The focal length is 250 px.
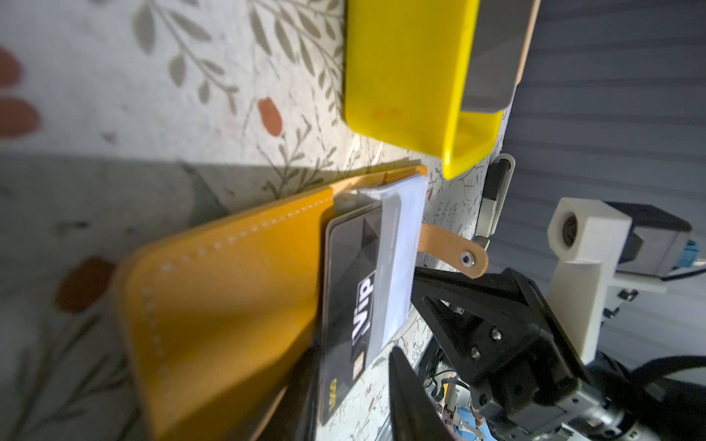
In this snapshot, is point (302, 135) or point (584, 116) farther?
point (584, 116)

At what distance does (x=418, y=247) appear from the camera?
0.176 metres

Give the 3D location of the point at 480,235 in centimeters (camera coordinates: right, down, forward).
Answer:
(26.2, 2.9, 50.7)

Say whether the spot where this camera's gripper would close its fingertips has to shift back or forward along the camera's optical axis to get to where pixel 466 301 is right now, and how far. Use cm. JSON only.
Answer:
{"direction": "forward", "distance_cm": 7.3}

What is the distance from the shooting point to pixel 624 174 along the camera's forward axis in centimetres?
47.6

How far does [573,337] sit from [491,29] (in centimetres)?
17.3

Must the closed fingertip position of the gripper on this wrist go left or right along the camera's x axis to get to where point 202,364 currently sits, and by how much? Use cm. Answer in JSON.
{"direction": "left", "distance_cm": 3.1}

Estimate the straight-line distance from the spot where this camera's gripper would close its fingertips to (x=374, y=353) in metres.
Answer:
0.044

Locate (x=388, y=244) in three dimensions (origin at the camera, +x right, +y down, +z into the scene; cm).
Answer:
(1.6, 1.0, 11.6)

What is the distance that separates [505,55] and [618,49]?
0.617 metres

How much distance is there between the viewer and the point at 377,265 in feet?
0.367

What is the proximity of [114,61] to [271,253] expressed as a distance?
43 mm

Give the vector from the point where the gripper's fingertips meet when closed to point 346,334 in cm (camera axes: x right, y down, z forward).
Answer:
(-0.2, -0.7, 0.8)

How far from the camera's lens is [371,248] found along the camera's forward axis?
103mm

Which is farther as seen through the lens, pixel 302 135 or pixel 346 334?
pixel 346 334

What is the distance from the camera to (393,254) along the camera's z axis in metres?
0.124

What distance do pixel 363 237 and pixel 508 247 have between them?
2.156 ft

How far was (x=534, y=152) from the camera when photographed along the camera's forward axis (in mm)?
550

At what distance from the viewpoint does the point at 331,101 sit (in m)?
0.083

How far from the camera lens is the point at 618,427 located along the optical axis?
157mm

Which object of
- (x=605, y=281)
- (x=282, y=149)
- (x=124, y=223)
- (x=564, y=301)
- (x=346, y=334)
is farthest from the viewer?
(x=564, y=301)

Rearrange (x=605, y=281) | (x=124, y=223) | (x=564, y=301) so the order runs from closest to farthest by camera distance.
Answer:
(x=124, y=223) < (x=605, y=281) < (x=564, y=301)

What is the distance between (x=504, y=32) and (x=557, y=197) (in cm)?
61.5

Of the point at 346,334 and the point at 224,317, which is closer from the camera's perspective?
the point at 224,317

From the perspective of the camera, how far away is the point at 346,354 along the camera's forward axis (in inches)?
4.19

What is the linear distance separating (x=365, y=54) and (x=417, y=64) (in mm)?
19

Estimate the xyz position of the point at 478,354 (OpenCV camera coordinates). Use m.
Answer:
(0.087, 0.087, 0.172)
